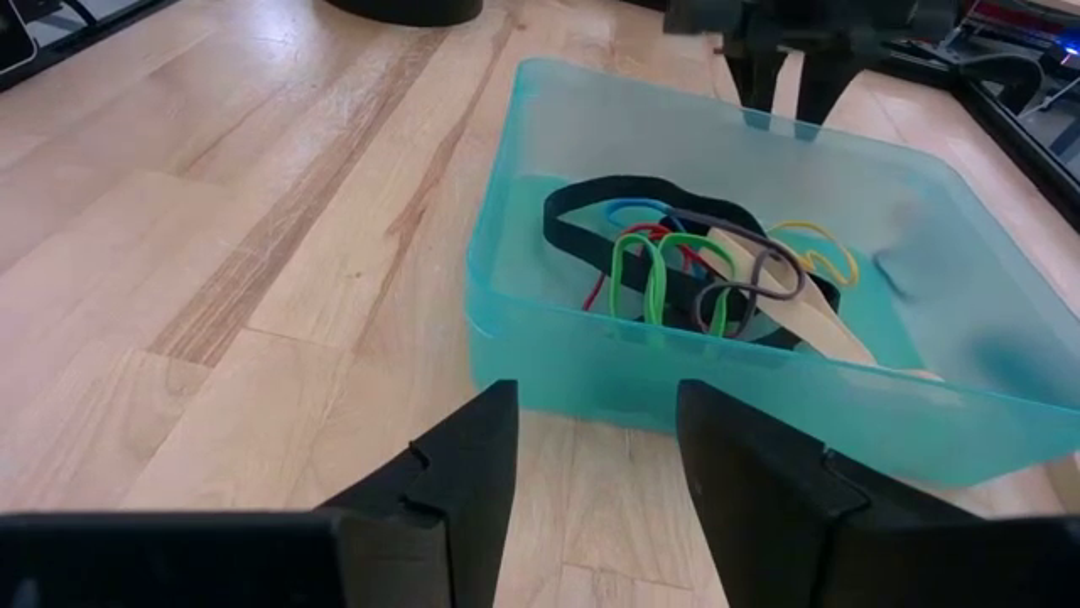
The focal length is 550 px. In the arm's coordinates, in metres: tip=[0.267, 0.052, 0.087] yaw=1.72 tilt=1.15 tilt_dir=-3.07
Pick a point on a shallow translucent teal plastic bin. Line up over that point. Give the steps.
Shallow translucent teal plastic bin: at (957, 314)
Going straight down, the gripper lands at: (522, 577)
Error right in the image ≈ 0.221 m
Error up in the image ≈ 0.133 m
Image right, in the arm's axes = (cos(yaw), sin(yaw)) = (cos(1.72), sin(1.72)) = (-0.149, 0.989)
Image up, in the arm's axes = (-sin(yaw), cos(yaw)) = (-0.989, -0.149)
Move = error right × image right + error up × image up = 0.221 × (-0.149, 0.989) + 0.133 × (-0.989, -0.149) = (-0.164, 0.199) m
New position = tip + move = (0.267, 0.052) + (-0.164, 0.199) = (0.103, 0.251) m
Length of the move = √((-0.164)² + 0.199²) = 0.258 m
Lined up already (within 0.02 m)? 0.258 ≥ 0.02, so no
